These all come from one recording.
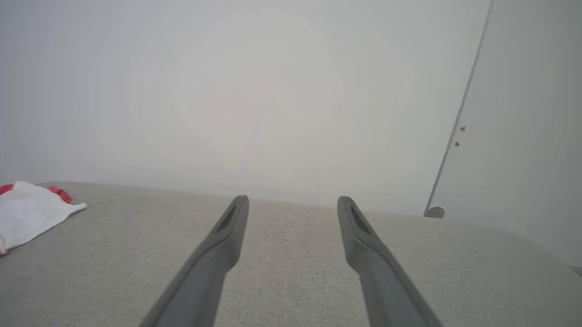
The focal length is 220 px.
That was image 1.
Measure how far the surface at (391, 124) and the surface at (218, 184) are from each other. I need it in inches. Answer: 17
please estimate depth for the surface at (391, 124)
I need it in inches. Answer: 18
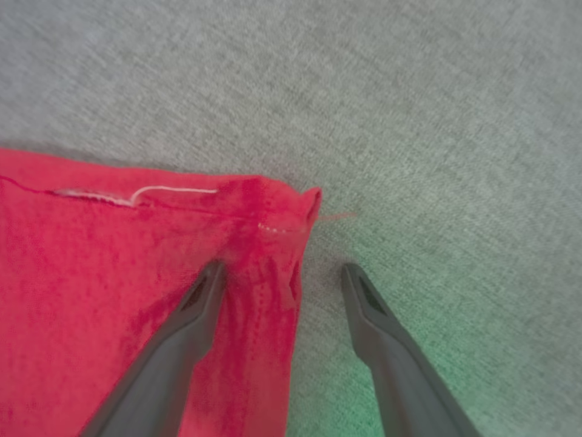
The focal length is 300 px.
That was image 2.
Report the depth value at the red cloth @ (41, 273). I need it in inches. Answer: 3
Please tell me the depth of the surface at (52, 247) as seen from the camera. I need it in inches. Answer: 3
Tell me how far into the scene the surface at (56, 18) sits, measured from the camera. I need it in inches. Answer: 4
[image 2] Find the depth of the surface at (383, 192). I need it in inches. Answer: 4
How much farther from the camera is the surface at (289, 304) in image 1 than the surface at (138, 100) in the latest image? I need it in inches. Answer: 5
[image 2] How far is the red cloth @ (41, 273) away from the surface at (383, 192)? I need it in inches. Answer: 4
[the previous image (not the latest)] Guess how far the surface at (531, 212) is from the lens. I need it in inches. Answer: 20
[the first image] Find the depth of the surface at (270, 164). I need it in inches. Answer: 21
